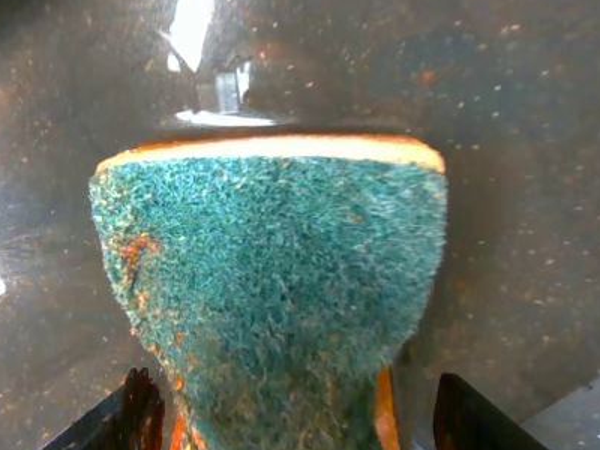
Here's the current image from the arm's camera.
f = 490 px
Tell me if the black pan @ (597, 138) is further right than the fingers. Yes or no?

Yes

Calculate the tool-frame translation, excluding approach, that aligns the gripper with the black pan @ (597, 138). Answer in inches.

2.6 in right; 1.7 in up

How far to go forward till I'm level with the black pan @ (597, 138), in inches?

1.3 in

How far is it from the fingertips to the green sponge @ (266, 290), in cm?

3.0 cm

